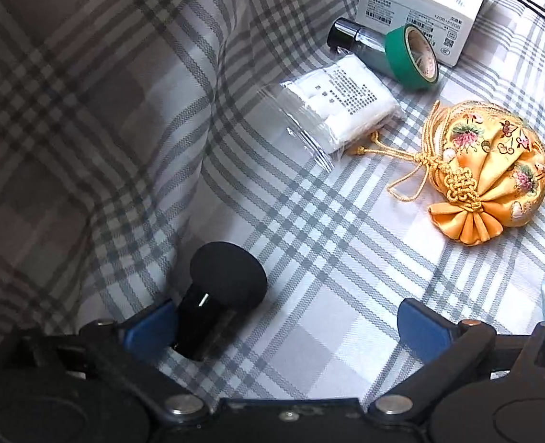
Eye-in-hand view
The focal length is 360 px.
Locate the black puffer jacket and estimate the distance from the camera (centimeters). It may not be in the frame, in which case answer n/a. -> n/a
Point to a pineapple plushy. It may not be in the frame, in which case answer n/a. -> n/a
Locate a black microphone and estimate the distance from the camera (centimeters). It may not be in the frame, in which case answer n/a. -> (219, 287), 15.7cm
